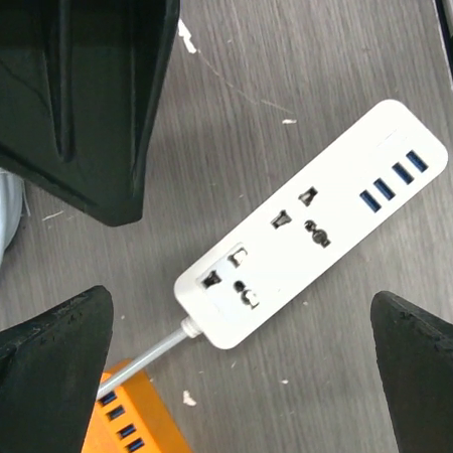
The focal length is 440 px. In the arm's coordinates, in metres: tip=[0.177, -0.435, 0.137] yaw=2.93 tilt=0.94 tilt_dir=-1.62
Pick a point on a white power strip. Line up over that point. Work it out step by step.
White power strip: at (385, 158)
Spot straight below the gripper: (277, 286)
Offset right in the picture ~ 0.057 m
Offset up in the picture ~ 0.065 m
Picture right, in the arm's axes = (cos(yaw), sin(yaw)) = (cos(2.93), sin(2.93)) = (-0.978, 0.210)
Picture up, in the arm's axes = (-sin(yaw), cos(yaw)) = (-0.210, -0.978)
Move = offset right * picture right + offset up * picture up = 0.057 * (-0.978, 0.210) + 0.065 * (-0.210, -0.978) = (-0.069, -0.052) m
Target = tip + move = (0.177, -0.435) + (-0.069, -0.052) = (0.108, -0.487) m
Length of the move = sqrt((-0.069)**2 + (-0.052)**2) = 0.086 m
Lined up to begin with (within 0.02 m)? 0.086 >= 0.02, so no
